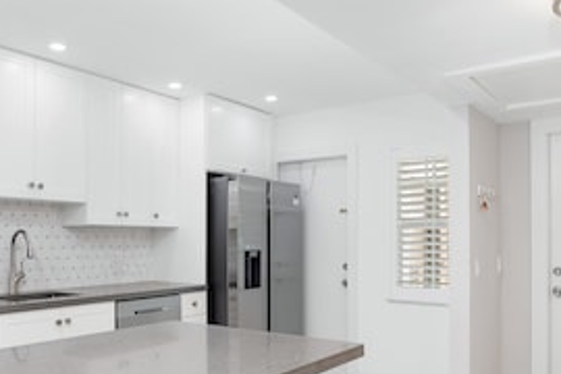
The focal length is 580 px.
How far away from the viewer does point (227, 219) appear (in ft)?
14.2

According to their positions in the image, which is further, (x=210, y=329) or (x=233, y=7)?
(x=233, y=7)

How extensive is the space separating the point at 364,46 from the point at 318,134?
2558mm

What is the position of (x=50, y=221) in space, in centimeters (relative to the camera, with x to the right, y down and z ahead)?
(-156, 24, 385)

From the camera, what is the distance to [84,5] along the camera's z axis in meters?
2.87

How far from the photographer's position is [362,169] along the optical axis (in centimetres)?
488

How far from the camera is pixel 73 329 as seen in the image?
3.23 meters

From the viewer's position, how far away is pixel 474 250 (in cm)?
364

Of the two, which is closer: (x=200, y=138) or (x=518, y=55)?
(x=518, y=55)

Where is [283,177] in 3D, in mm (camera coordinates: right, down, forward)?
(14, -61, 5423)

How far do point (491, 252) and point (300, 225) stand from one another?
170 cm

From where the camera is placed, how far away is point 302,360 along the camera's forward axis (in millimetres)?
1517

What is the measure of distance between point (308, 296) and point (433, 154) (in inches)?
64.1

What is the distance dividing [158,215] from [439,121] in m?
2.22

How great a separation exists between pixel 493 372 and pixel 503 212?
1.14 m

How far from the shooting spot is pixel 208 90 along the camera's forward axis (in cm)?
441

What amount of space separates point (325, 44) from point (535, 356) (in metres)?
2.58

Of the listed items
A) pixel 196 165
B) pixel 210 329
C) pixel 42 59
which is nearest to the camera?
pixel 210 329

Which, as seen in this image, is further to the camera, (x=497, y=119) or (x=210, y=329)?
(x=497, y=119)

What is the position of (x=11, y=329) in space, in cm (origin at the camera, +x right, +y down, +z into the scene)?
(-142, 75, 292)

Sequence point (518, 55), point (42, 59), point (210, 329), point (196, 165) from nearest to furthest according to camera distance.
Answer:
point (210, 329) < point (518, 55) < point (42, 59) < point (196, 165)

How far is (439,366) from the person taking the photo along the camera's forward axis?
14.4 ft

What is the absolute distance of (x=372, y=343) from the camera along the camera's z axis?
467cm
